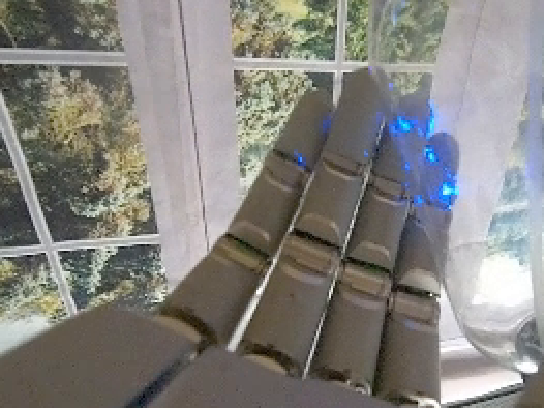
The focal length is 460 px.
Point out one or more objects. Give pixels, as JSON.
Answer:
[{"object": "clear spray bottle", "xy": [534, 129]}]

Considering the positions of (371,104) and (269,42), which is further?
(269,42)

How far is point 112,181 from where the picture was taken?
576 mm

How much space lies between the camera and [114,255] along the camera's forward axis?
62.3cm

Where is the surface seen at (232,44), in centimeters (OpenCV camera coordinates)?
(-3.3, -14.8, 52.1)

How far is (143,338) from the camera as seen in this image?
0.079m

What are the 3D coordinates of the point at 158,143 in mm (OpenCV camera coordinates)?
(-117, -57, 563)

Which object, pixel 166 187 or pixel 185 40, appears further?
pixel 166 187

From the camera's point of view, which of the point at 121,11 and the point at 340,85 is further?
the point at 340,85

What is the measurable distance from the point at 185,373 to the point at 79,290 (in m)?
0.612

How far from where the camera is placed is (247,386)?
7.2 cm

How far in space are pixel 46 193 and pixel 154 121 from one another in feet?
0.456

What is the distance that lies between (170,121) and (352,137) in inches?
17.53

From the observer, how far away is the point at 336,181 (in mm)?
124

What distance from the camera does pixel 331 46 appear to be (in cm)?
53.4

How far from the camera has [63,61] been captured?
1.679 ft

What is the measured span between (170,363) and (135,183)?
52.2 cm

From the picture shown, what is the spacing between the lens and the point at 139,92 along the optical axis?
0.533 m
